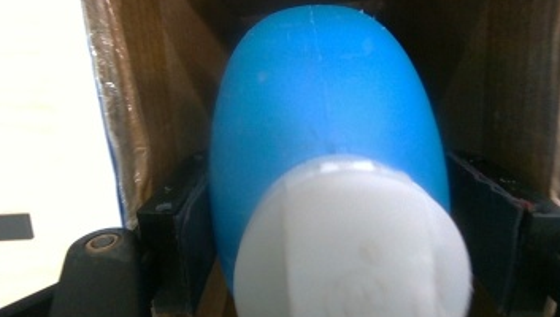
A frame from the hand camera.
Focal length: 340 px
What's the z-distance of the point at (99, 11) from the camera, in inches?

2.9 inches.

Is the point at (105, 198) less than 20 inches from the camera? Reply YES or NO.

YES.

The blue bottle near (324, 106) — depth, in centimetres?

I'd say 7.1 centimetres.

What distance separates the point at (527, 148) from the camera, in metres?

It's roughly 0.069 metres from the lens.

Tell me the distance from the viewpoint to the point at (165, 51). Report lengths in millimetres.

I'd say 101 millimetres.

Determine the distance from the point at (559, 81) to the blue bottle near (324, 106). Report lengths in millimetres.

Just about 50 millimetres.

